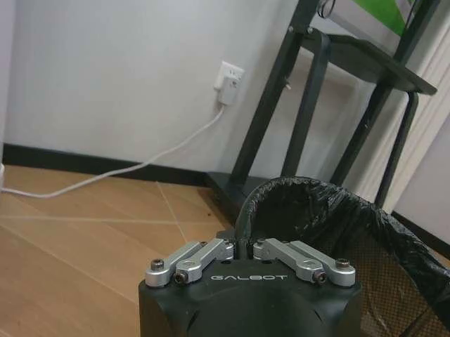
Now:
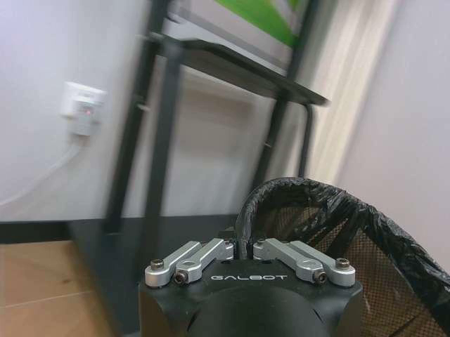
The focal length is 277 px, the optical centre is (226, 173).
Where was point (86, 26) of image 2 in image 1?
[242, 16]
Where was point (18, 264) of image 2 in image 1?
[175, 198]
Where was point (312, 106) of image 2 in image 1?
[417, 94]
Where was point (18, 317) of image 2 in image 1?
[191, 231]
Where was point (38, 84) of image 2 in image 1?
[203, 63]
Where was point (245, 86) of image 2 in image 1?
[356, 72]
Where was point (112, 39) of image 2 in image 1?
[258, 27]
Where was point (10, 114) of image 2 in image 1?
[182, 85]
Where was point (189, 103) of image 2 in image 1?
[303, 84]
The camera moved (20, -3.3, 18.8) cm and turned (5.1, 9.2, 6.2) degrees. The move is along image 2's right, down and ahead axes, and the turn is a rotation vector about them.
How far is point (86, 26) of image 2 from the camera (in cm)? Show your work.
In image 1: (242, 16)
Lens distortion: small
Corrected for the turn = (242, 16) rotated by (-5.1, -9.2, -6.2) degrees = (183, 48)
Shift in x = 183 - 86 = 97 px
Pixels from centre = 183 - 226 = -43 px
Depth = (focal length * move right - pixels from centre * move ahead) / shift = (277 * 20 - (-43) * 18.8) / 97 = (5540 - (-808.4)) / 97 = 6348.4 / 97 = 65.4 cm
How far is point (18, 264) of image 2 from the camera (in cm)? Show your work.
In image 1: (175, 198)
Lens distortion: small
Corrected for the turn = (175, 198) rotated by (-5.1, -9.2, -6.2) degrees = (131, 233)
Shift in x = 131 - 18 = 113 px
Pixels from centre = 131 - 226 = -95 px
Depth = (focal length * move right - pixels from centre * move ahead) / shift = (277 * 20 - (-95) * 18.8) / 113 = (5540 - (-1786)) / 113 = 7326 / 113 = 64.8 cm
